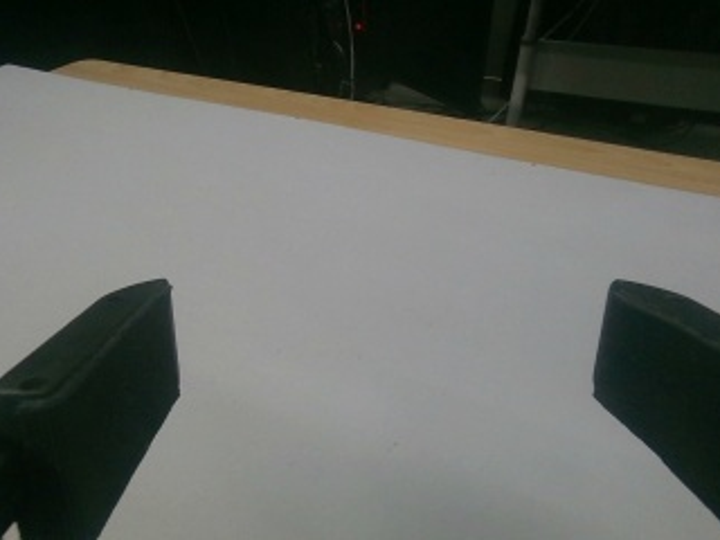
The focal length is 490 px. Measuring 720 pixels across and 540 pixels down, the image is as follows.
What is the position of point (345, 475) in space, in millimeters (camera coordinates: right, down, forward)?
(-6, 77, 182)

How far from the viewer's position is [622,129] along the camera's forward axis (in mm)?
1731

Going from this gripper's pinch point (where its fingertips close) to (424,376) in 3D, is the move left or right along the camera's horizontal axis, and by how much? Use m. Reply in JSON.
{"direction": "right", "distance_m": 0.026}

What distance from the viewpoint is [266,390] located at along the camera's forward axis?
0.691 ft

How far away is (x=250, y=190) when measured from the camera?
0.336 m

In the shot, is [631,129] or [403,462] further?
[631,129]

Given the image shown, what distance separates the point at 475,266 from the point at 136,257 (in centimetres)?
19.6

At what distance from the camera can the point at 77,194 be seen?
0.330 m

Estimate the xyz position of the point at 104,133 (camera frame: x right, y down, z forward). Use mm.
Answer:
(-220, -117, 405)

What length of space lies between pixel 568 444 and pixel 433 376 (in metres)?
0.058

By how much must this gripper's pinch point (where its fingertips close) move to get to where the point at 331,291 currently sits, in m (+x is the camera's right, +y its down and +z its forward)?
(-0.017, 0.003, 0.147)

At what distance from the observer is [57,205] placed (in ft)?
1.049

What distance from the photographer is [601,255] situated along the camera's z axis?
0.287m

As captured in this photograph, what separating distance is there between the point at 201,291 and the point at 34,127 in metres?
0.294

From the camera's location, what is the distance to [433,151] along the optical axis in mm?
378

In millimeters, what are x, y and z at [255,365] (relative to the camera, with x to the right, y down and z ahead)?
(-48, 44, 221)

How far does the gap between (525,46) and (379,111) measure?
1188 mm

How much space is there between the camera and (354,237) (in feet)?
0.969

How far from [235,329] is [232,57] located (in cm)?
146.8

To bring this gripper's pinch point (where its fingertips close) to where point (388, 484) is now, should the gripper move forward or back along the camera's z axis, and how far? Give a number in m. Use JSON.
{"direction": "forward", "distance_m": 0.068}

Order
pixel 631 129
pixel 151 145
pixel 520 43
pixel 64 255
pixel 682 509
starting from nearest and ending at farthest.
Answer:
1. pixel 682 509
2. pixel 64 255
3. pixel 151 145
4. pixel 520 43
5. pixel 631 129

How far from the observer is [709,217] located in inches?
12.47

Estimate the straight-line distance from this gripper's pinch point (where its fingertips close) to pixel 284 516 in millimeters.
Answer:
101

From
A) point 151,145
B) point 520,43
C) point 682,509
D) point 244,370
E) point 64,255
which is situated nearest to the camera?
point 682,509

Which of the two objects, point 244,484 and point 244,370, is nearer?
point 244,484

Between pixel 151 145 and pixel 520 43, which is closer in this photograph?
pixel 151 145

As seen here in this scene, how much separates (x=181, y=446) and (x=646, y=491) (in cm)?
17.5
